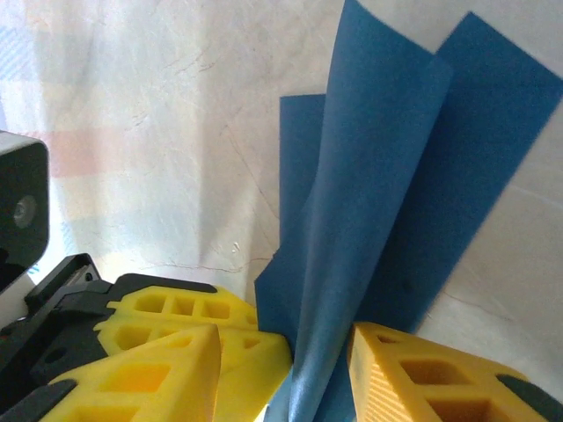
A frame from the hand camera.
Robot, is the paper at (369, 194) under 100 mm from your finger tips? Answer yes or no.
yes
